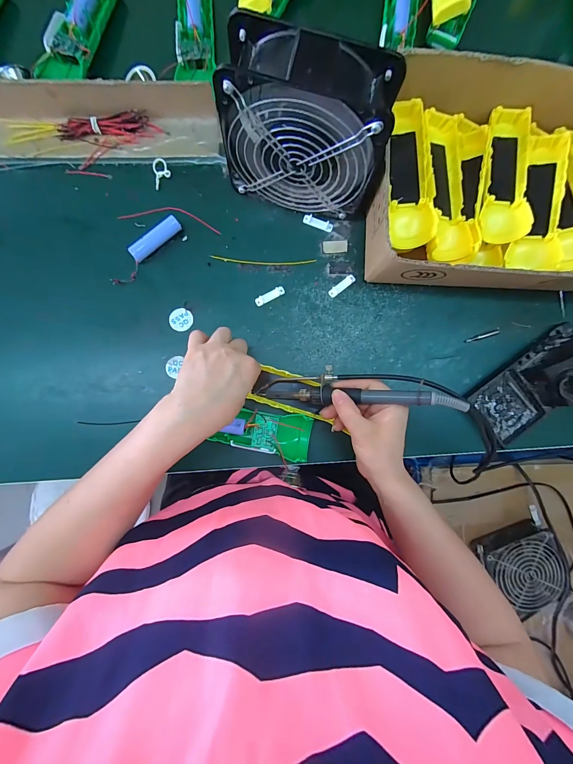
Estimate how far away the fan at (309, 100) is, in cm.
31.7
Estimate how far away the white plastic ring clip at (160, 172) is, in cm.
37.8
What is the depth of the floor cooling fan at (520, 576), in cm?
52.1
